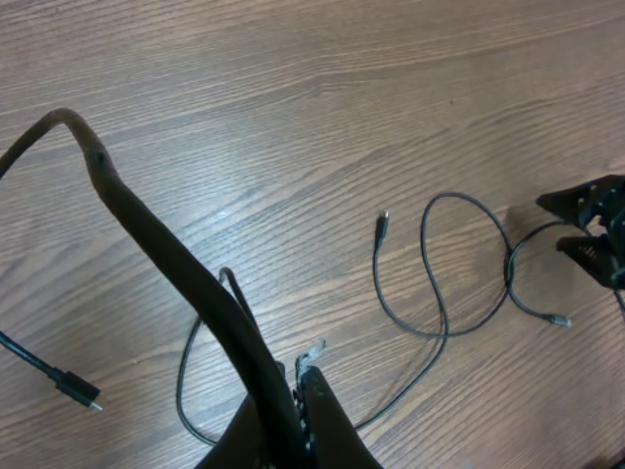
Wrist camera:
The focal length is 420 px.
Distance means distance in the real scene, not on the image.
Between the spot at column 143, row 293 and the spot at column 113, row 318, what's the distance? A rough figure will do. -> 3 centimetres.
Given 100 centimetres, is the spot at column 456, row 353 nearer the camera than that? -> Yes.
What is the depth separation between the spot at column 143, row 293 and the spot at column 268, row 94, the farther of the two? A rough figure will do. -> 7 centimetres.
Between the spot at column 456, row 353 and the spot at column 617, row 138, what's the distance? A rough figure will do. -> 43 centimetres.
